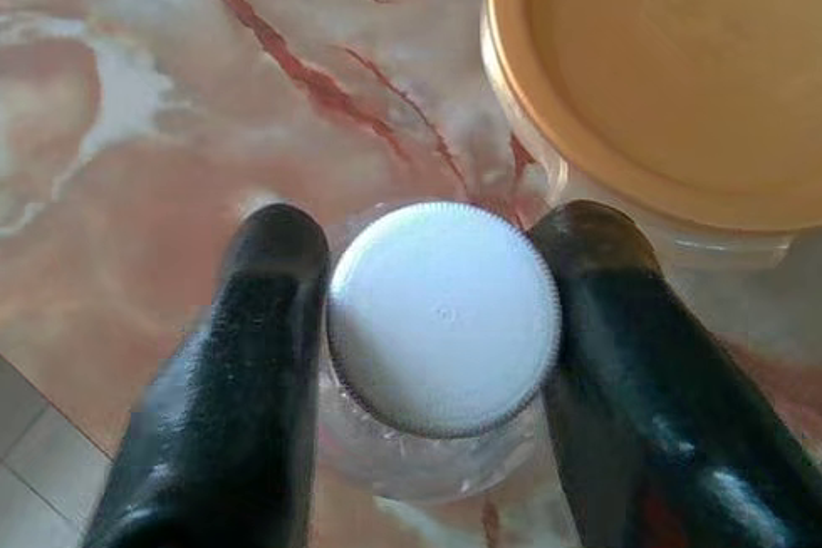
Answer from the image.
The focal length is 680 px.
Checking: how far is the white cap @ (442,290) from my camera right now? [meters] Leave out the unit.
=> 0.08
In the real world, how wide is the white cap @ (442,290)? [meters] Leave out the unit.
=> 0.03
